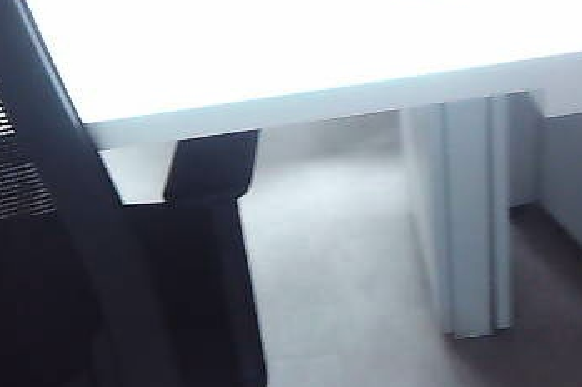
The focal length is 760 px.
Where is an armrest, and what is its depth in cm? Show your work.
Location: (214, 165)
Endpoints: (171, 169), (254, 164)
Size in pixels = sqrt((254 - 171)^2 + (169 - 164)^2) = 83 px
Physical size: about 7.8 cm
Distance from the camera = focal length * physical size / size in pixels = 760 * 7.8 / 83 = 71.4 cm
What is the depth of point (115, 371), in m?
0.62
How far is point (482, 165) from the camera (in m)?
1.16
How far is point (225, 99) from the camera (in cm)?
53.3
